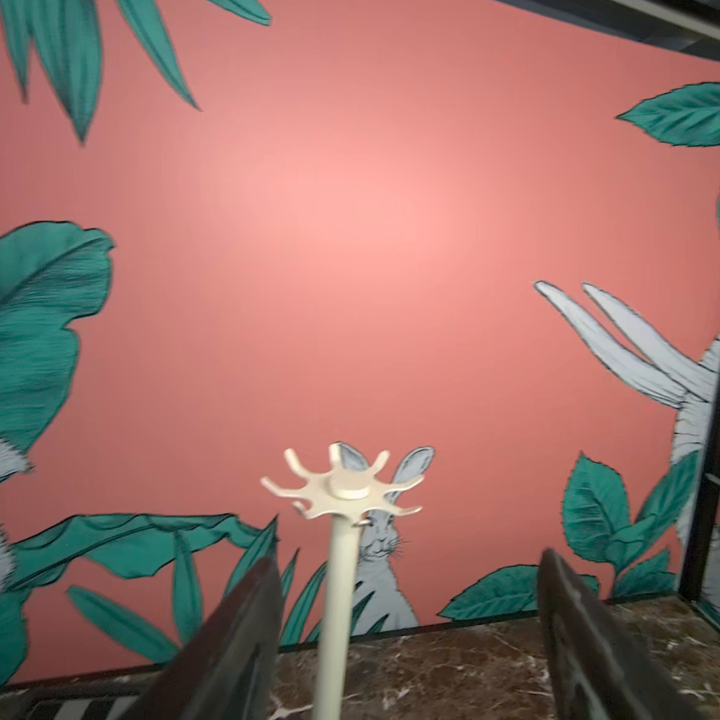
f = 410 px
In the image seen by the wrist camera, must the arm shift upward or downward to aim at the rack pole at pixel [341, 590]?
down

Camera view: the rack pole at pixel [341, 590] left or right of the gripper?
left

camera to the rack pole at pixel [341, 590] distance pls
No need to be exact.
10 in

